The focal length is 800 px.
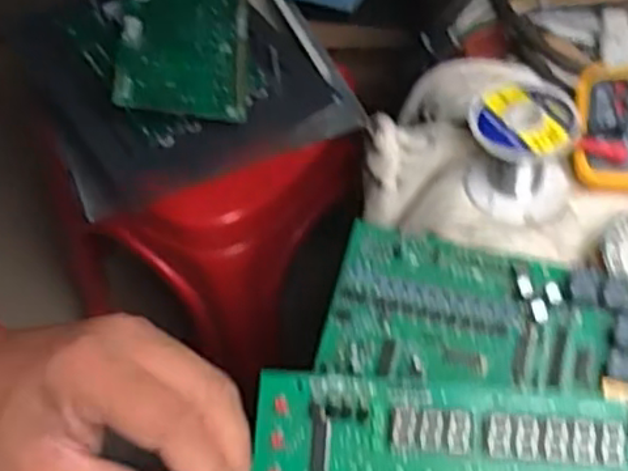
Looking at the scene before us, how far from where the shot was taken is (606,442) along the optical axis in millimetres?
369

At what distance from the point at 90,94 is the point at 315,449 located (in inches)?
20.49

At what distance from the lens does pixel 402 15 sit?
38.13 inches

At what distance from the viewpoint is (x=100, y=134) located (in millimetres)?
787

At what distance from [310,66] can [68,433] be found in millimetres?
562

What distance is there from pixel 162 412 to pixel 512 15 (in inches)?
17.90

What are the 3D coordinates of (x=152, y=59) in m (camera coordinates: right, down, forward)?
(-0.148, -0.161, 0.728)

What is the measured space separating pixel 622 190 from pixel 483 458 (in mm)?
230

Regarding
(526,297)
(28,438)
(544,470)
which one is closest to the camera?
(28,438)

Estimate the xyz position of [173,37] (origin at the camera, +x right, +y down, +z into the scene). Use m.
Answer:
(-0.133, -0.187, 0.751)

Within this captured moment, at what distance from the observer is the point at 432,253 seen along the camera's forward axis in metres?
0.470

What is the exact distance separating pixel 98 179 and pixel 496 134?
1.478ft

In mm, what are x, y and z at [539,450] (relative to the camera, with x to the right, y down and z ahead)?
(104, 99, 370)

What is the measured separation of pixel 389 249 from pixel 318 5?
1.715 feet

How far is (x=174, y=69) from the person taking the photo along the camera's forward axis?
0.731m

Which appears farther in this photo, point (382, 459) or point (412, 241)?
point (412, 241)

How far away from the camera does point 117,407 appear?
29.8cm

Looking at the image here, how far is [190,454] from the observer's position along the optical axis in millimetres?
299

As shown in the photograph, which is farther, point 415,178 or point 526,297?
point 415,178

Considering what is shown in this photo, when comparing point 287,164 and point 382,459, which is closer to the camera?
point 382,459

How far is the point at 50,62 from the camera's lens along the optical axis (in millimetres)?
830

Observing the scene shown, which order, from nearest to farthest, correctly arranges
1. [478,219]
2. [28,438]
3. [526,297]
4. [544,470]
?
[28,438], [544,470], [526,297], [478,219]

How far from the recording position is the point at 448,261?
0.466 meters
